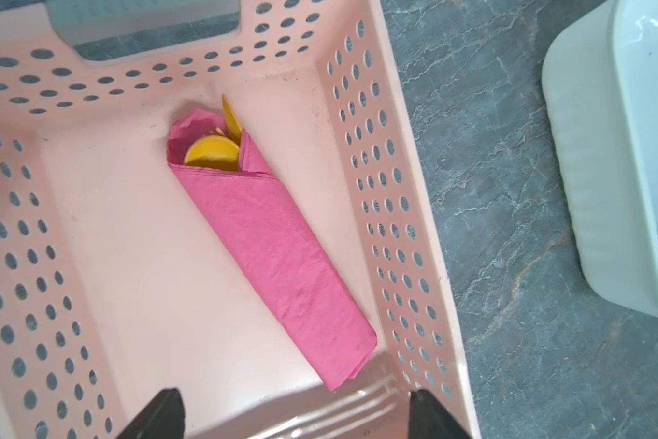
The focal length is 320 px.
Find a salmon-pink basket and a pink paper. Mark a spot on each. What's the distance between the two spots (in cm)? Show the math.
Salmon-pink basket: pixel (106, 301), depth ~ 21.2 cm
Pink paper: pixel (247, 207), depth ~ 20.5 cm
Difference in the image plane ~ 11.0 cm
Depth difference = 21.2 - 20.5 = 0.7 cm
Total distance = sqrt(difference in the image plane**2 + depth difference**2) = sqrt(11.0**2 + 0.7**2) = 11.0 cm
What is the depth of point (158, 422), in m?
0.080
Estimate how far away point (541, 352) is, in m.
0.281
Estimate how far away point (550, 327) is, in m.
0.281
